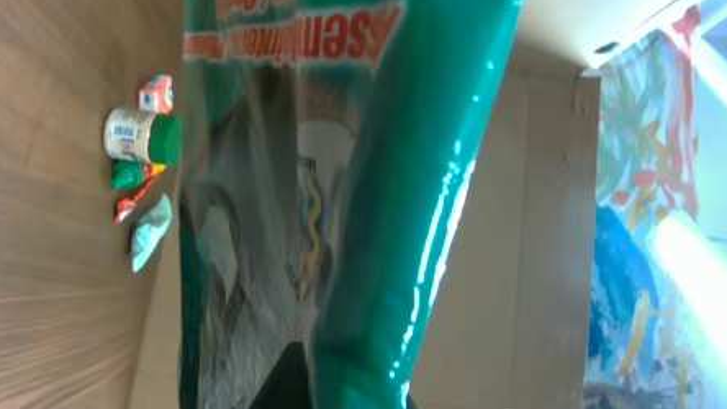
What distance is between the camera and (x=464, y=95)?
2.56 inches

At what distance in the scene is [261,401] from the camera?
2.77 inches

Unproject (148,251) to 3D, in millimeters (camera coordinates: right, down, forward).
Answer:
(-322, 70, 781)

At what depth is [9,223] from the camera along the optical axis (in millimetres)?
476

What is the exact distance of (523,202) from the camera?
95.5 cm

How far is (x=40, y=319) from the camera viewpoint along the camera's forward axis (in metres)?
0.562

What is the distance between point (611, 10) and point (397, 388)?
0.788 metres

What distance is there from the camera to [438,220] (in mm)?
67

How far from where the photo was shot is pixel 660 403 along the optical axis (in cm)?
185.8

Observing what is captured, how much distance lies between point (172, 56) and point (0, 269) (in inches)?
18.22

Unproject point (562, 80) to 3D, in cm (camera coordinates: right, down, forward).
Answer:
(35.4, -22.1, 95.5)

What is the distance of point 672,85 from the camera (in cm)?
187.5

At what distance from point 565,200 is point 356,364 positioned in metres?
0.962

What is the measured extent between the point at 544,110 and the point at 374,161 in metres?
0.957

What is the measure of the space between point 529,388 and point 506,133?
0.452 metres

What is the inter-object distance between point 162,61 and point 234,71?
0.738 meters

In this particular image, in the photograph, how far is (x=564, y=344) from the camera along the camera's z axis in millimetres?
965

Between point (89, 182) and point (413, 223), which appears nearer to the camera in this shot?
point (413, 223)

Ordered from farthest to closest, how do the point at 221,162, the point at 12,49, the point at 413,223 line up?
the point at 12,49 > the point at 221,162 > the point at 413,223

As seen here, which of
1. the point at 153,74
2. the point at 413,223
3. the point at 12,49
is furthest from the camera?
the point at 153,74

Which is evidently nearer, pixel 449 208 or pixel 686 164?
pixel 449 208

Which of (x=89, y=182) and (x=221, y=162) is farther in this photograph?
(x=89, y=182)

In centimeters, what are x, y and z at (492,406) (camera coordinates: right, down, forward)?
(22.3, 35.2, 95.1)
